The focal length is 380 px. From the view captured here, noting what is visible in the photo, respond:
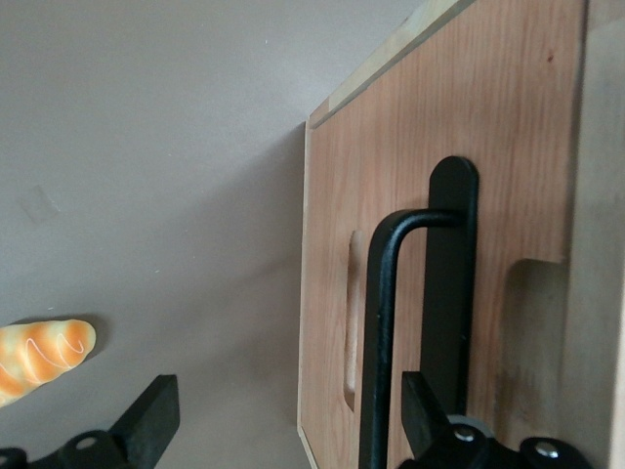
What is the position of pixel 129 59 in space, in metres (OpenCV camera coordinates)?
(-0.167, -0.163, 0.339)

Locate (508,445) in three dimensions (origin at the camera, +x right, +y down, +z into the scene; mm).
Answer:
(64, 67, 124)

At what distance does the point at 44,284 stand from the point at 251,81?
266 millimetres

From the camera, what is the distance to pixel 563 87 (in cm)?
10.5

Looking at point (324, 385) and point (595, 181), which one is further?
point (324, 385)

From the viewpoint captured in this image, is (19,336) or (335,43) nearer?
(19,336)

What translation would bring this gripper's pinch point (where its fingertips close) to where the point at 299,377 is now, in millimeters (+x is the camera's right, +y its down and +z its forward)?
(-5, 95, 242)

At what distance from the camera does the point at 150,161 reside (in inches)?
13.79

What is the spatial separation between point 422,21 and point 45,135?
322 mm

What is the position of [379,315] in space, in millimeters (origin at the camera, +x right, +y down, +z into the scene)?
(24, 28, 141)

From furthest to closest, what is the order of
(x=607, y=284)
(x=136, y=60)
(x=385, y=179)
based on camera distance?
1. (x=136, y=60)
2. (x=385, y=179)
3. (x=607, y=284)

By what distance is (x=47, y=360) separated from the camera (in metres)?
0.32

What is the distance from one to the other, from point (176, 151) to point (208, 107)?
52 millimetres

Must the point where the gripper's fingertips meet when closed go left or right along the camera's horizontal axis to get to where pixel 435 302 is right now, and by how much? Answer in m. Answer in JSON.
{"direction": "right", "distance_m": 0.062}

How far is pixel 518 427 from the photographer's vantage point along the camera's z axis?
0.12m

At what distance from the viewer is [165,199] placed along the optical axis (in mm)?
357

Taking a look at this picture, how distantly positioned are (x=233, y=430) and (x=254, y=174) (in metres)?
0.27

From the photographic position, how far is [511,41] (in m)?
0.12

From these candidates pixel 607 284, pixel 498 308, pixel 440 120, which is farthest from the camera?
pixel 440 120

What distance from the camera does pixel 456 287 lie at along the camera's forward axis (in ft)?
0.47

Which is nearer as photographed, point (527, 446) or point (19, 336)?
point (527, 446)

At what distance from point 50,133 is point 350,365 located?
0.32 m

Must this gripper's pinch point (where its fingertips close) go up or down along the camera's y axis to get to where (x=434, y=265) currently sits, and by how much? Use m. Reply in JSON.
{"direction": "up", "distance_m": 0.042}

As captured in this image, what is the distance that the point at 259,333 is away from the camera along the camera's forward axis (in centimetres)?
39.2

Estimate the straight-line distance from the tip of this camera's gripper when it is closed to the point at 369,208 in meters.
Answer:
0.11

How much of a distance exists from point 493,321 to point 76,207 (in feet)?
1.15

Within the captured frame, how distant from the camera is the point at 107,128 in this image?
1.112 ft
